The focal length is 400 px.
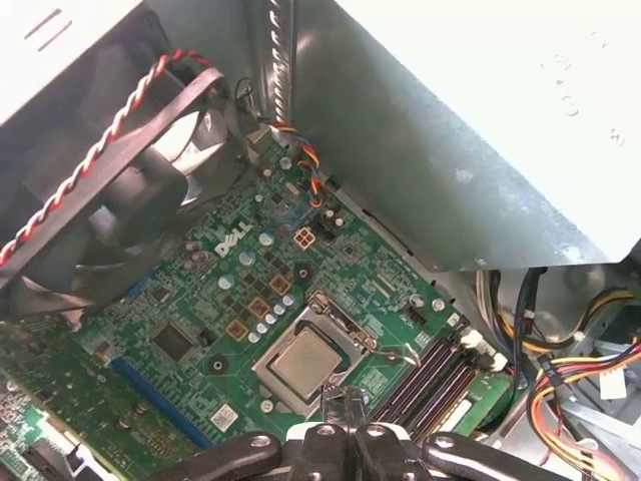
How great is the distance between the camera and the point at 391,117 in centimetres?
14.3

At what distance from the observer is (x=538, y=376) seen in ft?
0.74

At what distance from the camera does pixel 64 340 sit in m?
0.20

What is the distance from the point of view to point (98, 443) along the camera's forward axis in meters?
0.16

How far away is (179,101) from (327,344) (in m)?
0.17

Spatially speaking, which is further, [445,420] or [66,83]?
[445,420]

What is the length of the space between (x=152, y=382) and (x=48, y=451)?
0.210 feet

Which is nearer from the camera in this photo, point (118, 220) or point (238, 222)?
point (118, 220)

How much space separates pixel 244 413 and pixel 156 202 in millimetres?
149

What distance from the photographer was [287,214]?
247 mm

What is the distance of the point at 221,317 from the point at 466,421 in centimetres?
15.0

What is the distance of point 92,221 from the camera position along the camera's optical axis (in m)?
0.13

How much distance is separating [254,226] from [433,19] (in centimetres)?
15.9

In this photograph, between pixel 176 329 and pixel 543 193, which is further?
pixel 176 329

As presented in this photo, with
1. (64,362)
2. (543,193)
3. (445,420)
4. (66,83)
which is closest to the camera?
(66,83)

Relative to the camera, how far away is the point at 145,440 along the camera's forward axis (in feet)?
0.61

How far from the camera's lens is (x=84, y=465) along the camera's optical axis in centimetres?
15.9

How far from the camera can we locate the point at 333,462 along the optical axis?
8.7cm

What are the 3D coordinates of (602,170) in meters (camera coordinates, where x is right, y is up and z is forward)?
(0.082, 0.022, 0.114)

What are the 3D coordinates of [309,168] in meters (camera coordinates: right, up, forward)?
(-0.007, 0.048, 0.247)

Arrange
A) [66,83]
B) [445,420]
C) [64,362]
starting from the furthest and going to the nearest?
1. [445,420]
2. [64,362]
3. [66,83]

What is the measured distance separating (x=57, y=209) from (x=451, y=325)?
0.22 m

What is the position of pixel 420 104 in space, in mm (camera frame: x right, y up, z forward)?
(31, 44, 124)
